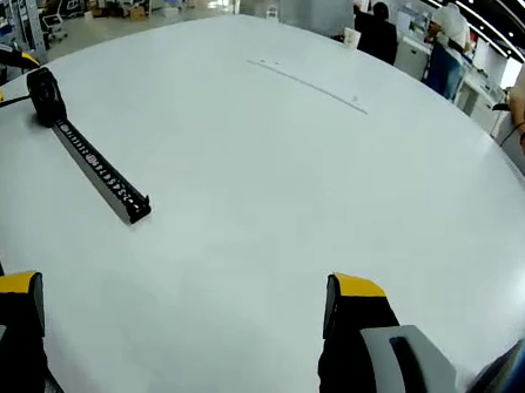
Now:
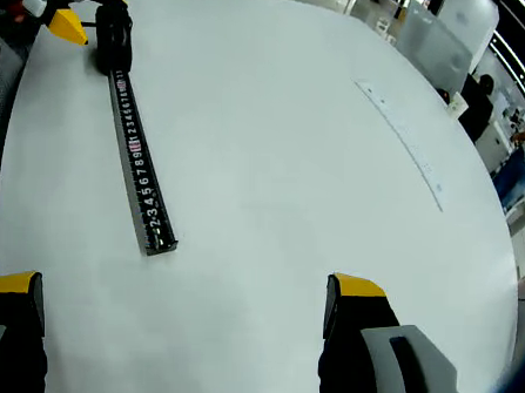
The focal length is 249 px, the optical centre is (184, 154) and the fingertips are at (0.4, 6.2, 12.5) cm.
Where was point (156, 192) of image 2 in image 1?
[125, 184]
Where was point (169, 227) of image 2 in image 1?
[142, 198]
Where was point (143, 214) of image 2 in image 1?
[121, 200]
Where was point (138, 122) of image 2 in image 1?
[87, 145]
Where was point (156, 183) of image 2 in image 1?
[122, 178]
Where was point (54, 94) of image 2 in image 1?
[8, 147]
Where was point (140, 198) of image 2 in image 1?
[114, 192]
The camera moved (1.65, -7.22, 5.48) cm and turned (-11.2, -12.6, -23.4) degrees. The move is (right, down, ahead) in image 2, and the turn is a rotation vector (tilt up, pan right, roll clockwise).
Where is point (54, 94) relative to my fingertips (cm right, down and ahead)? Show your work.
In image 1: (8, 147)
Lens distortion: too large to triangulate
Depth by eye ≈ 28.2 cm
Right of the camera ≈ -16.7 cm
Down from the camera ≈ -7.7 cm
Offset = (right, down, depth) − fingertips = (-16.7, -7.7, 28.2) − (0.4, 6.2, 12.5) = (-17.1, -13.9, 15.7) cm
Would the fingertips close on that exact spot? no
